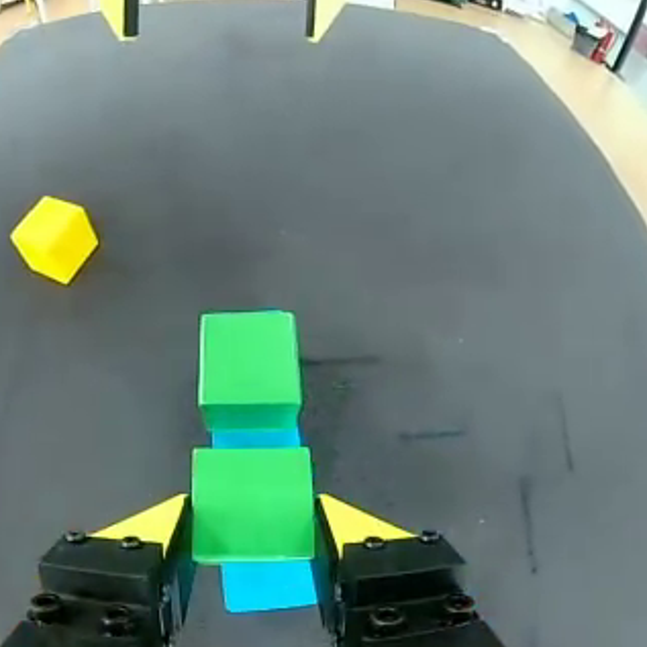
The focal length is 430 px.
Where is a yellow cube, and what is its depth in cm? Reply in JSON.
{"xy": [54, 237], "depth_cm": 18.7}
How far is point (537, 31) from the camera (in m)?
2.495
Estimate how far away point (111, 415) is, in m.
0.177
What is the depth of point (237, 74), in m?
0.310
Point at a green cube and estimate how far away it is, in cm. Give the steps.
Pixel: (252, 492)
Opposite edges: (193, 506), (314, 504)
Apparent size = sqrt((314 - 193)**2 + (506 - 504)**2) = 121 px
True size ~ 2.9 cm
Distance from the camera = focal length * true size / apparent size = 430 * 2.9 / 121 = 10.3 cm
